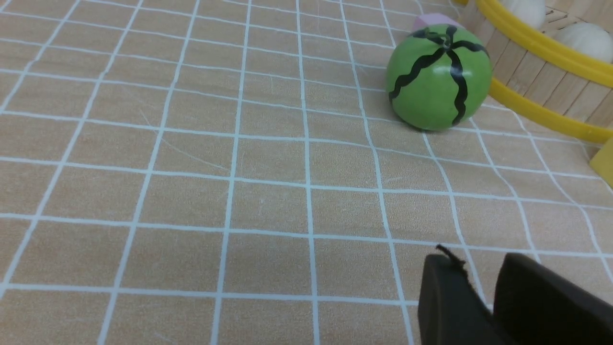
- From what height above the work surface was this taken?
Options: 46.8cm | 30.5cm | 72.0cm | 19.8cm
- 19.8cm
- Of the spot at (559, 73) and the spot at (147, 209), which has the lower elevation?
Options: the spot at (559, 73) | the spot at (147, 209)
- the spot at (147, 209)
